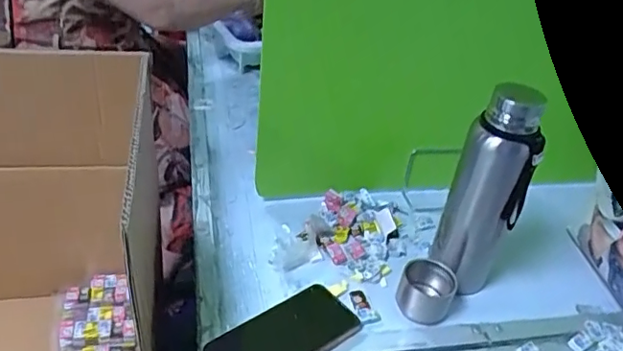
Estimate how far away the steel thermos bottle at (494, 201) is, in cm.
65.7
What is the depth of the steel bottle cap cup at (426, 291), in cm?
66.3
